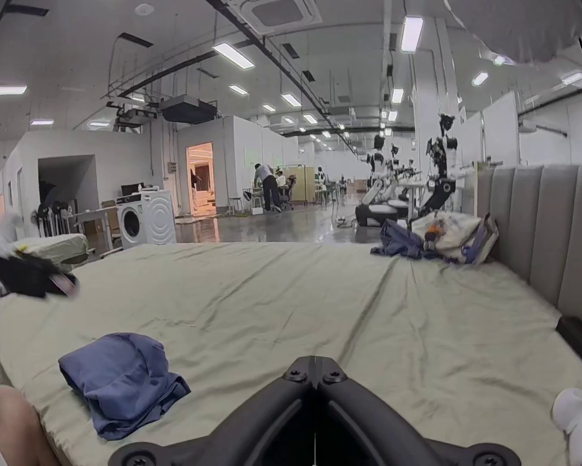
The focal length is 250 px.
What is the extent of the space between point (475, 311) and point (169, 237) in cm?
357.0

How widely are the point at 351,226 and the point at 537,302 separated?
13.191 ft

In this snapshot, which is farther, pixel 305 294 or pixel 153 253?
pixel 153 253

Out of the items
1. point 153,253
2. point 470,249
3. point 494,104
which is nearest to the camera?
point 470,249

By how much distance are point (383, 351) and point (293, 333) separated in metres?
0.17

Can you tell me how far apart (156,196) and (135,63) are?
5.64m

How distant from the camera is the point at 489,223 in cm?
72.7

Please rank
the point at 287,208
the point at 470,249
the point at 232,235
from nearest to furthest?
the point at 470,249 < the point at 232,235 < the point at 287,208

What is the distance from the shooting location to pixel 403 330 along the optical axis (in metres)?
0.43

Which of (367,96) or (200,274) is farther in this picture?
(367,96)

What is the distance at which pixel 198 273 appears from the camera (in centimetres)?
85.6

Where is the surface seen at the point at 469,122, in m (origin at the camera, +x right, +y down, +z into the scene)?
(2.629, -1.748, 2.986)

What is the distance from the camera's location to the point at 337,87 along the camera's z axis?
748.5cm

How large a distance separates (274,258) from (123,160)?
313.69 inches

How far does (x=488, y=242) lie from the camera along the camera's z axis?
71.0 centimetres

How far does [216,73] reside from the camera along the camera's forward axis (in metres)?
6.55

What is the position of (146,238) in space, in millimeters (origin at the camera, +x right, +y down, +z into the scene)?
(-1849, 42, 2937)

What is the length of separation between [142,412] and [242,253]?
34.27 inches

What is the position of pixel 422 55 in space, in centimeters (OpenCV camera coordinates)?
(313.8, -455.9, 483.8)

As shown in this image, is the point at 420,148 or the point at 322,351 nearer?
the point at 322,351

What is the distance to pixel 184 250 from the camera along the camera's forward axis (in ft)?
4.03

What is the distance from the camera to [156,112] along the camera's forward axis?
693.1 cm

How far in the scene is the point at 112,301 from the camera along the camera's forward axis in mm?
637
